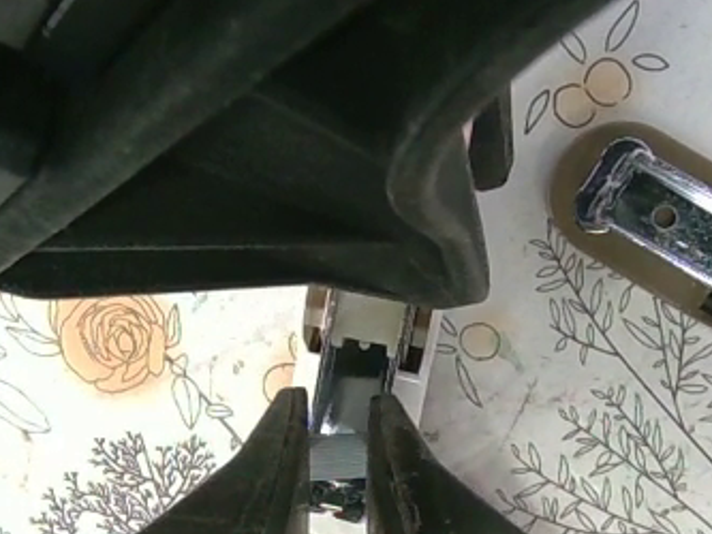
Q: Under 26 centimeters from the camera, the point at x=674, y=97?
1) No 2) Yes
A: 2
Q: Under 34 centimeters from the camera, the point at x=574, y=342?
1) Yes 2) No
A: 1
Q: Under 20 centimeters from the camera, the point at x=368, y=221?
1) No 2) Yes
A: 2
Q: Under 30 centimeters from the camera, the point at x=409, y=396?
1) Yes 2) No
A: 1
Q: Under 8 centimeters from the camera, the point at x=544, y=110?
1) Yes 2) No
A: 2
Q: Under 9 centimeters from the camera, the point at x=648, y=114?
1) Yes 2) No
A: 2
